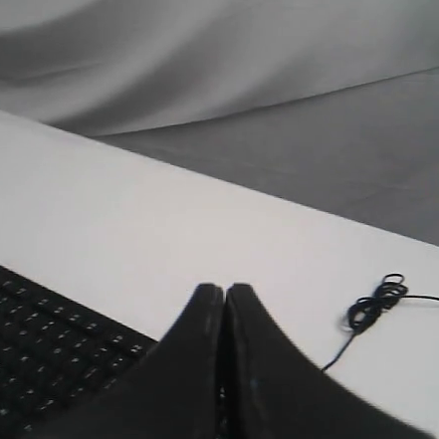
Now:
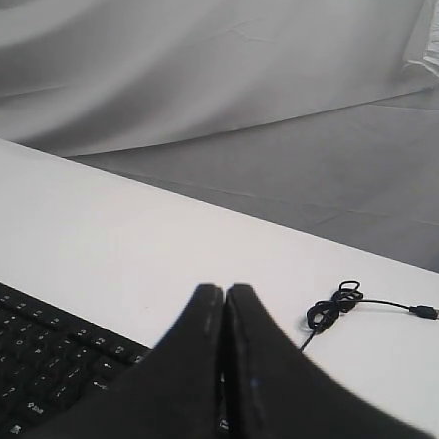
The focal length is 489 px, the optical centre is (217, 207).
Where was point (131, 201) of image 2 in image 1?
[164, 186]
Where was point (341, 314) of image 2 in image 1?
[384, 311]
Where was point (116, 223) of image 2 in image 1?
[149, 211]
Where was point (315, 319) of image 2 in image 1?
[356, 317]
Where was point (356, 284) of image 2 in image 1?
[401, 277]
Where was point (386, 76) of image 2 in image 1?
[437, 43]
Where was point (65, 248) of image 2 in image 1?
[97, 239]
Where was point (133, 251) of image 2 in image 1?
[165, 241]
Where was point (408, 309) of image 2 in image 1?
out of view
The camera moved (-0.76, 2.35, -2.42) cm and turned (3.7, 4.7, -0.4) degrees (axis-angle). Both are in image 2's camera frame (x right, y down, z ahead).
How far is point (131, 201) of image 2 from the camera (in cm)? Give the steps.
Same point in image 1: (164, 186)
Lens distortion: small
With the camera's turn undone = (164, 186) rotated by (-3.7, -4.7, 0.4) degrees = (123, 217)
Parallax in y = 217 - 201 = 16 px
Pixels from centre = 217 - 207 = 10 px
Depth = (focal length * move down - pixels from centre * move ahead) / parallax = (489 * 2.35 - 10 * (-2.42)) / 16 = (1149.15 - (-24.2)) / 16 = 1173.35 / 16 = 73.3 cm
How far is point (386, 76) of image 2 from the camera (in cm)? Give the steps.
Same point in image 1: (437, 43)
Lens distortion: small
With the camera's turn undone = (437, 43) rotated by (-3.7, -4.7, 0.4) degrees = (388, 83)
Parallax in y = 83 - 76 = 7 px, too small to triangulate
Estimated depth ≈ 104.1 cm
